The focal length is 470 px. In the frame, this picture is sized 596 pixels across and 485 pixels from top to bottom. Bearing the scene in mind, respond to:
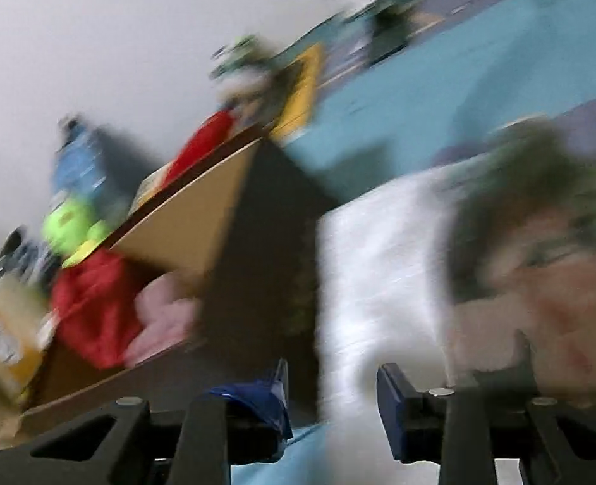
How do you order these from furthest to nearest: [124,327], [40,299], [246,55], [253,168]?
[40,299] → [246,55] → [124,327] → [253,168]

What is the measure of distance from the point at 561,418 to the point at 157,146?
3.200 feet

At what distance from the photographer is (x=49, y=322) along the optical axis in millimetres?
830

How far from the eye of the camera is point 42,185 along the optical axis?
3.636ft

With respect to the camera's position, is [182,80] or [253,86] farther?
[182,80]

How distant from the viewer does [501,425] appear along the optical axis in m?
0.078

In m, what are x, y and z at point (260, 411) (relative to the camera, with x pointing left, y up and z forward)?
(0.009, -0.036, 0.096)

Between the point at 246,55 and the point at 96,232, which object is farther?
the point at 96,232

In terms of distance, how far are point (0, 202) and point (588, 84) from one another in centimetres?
142.9

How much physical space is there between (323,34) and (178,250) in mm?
432

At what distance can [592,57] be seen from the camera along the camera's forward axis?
291 millimetres

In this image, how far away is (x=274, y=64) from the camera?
0.742 meters

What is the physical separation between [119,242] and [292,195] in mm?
251

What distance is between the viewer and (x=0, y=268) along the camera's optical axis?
2.904 feet

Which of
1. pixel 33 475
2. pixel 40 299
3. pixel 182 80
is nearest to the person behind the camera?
pixel 33 475

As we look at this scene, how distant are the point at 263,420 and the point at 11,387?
1065mm

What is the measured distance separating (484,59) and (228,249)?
293 mm

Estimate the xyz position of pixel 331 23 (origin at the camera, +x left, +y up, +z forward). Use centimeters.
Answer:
(-4.7, 34.3, 68.6)

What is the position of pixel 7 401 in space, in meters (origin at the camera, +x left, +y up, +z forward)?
(0.779, -0.406, 1.026)

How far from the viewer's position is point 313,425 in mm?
271

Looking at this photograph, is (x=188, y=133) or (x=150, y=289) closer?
(x=150, y=289)

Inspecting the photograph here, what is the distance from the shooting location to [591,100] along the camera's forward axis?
0.895 feet

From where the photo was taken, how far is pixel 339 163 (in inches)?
18.04
